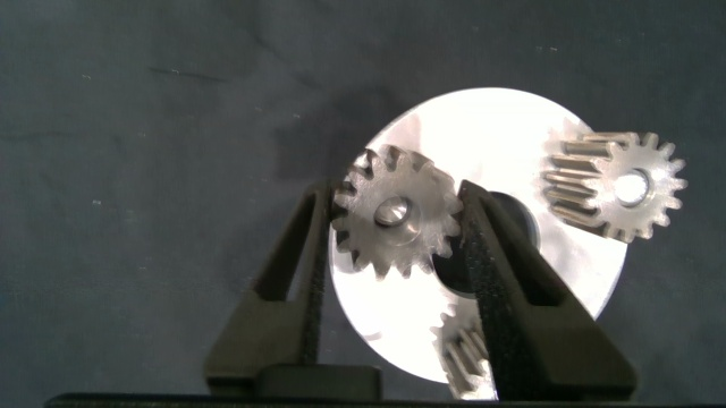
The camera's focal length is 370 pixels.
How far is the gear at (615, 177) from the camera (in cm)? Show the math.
True size ≈ 3.9 cm
Opposite edges: (615, 133), (615, 238)
Size in the image = 238 − 133 = 105 px
Distance from the camera = focal length × true size / size in the image = 370 × 3.9 / 105 = 13.7 cm
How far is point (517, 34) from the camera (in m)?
0.157
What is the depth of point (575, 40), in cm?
16.0
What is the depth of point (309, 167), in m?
0.158
